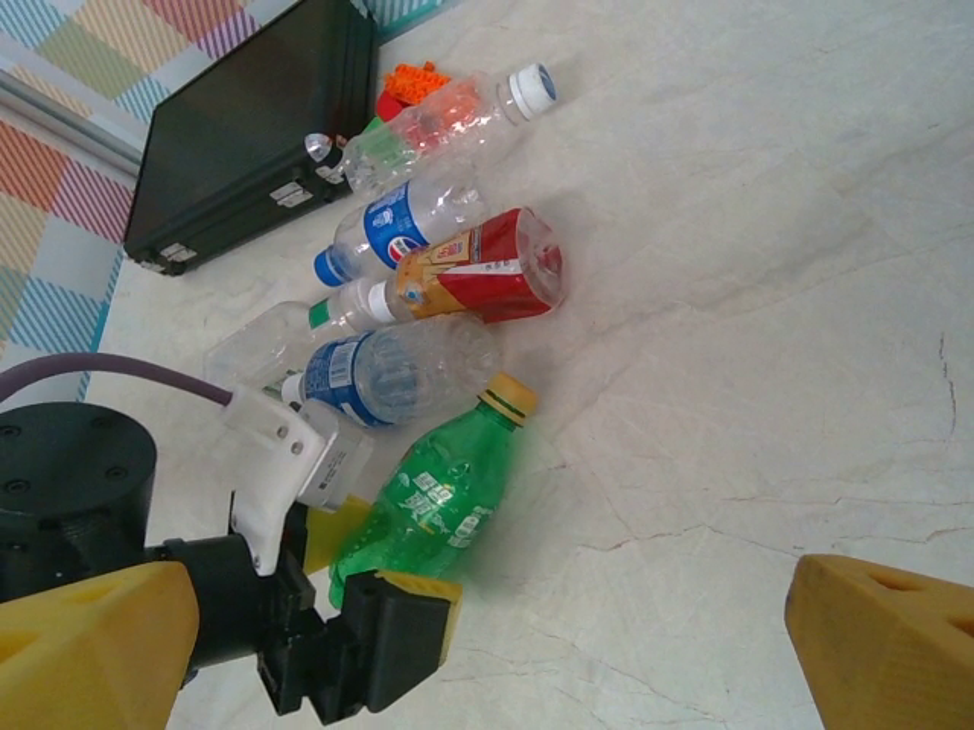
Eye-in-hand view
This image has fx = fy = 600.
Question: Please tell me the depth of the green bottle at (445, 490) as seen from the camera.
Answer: The camera is 320 mm from the green bottle at (445, 490).

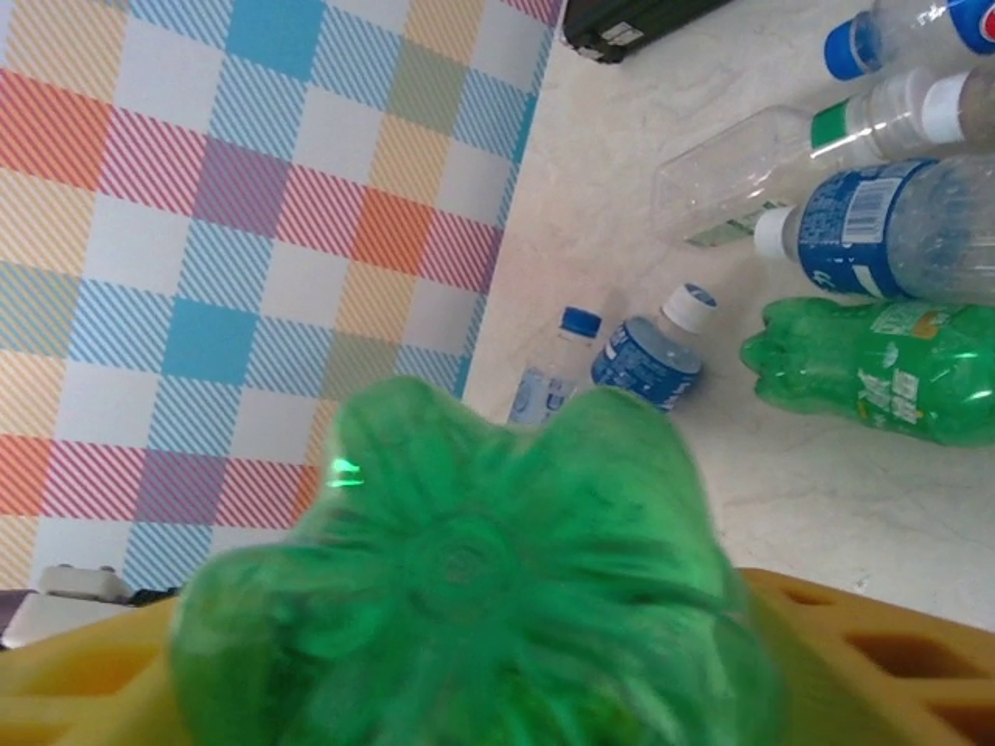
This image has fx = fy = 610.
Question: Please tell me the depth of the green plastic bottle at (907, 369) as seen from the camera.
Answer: The camera is 251 mm from the green plastic bottle at (907, 369).

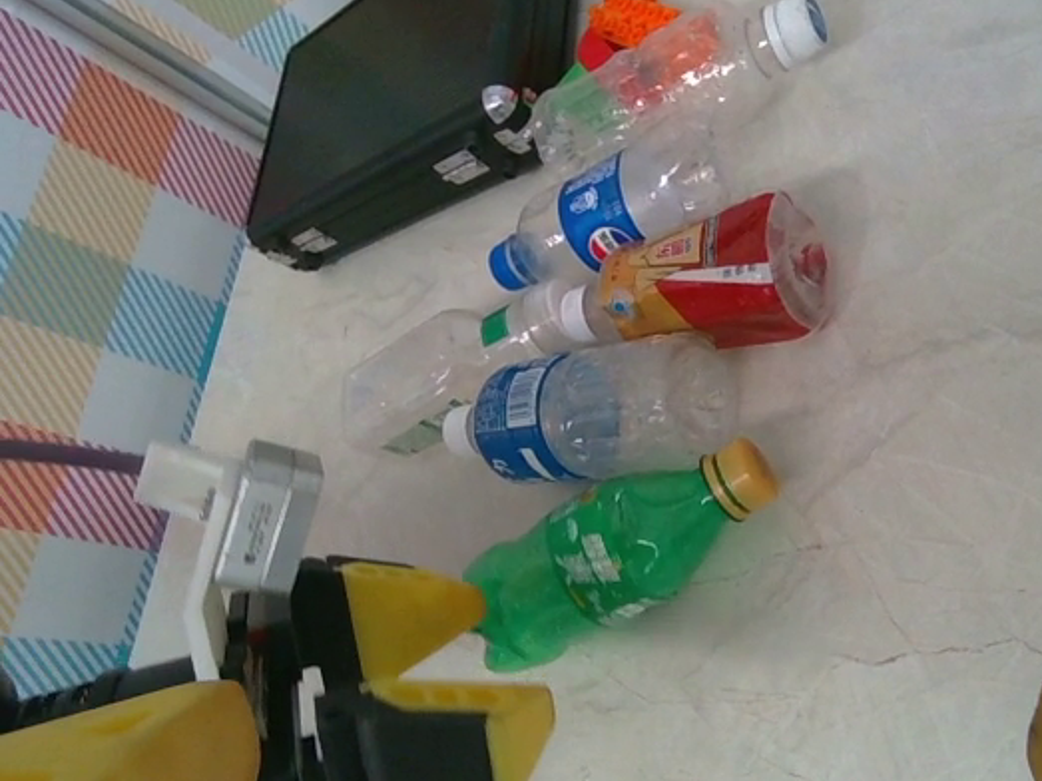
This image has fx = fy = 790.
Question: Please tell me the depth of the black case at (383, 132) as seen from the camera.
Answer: The camera is 533 mm from the black case at (383, 132).

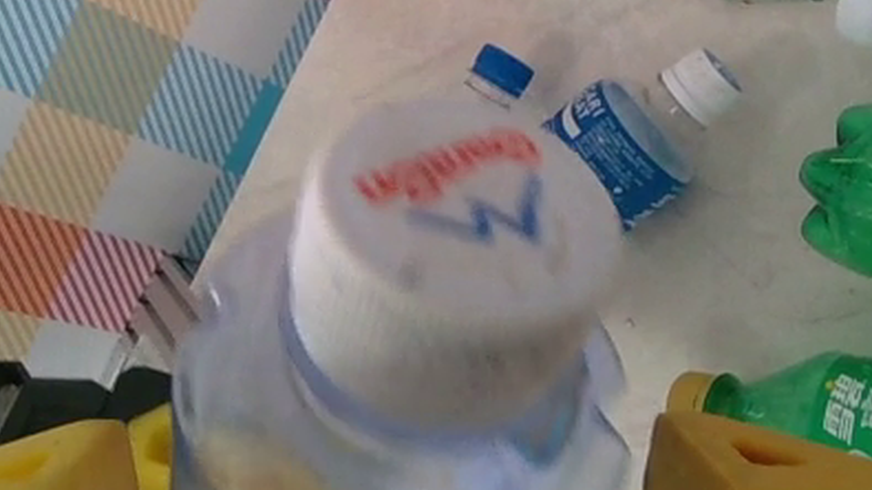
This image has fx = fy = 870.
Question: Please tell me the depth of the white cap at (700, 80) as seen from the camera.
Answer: The camera is 368 mm from the white cap at (700, 80).

